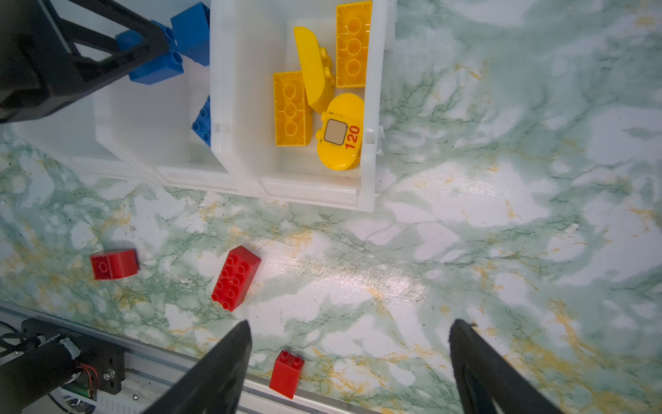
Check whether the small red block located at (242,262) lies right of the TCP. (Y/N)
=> N
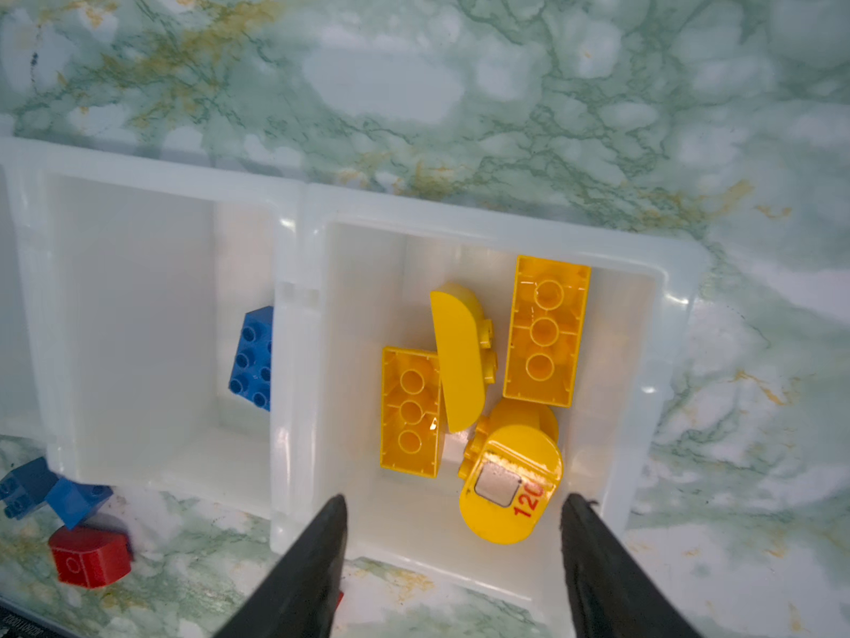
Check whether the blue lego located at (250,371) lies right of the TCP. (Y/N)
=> N
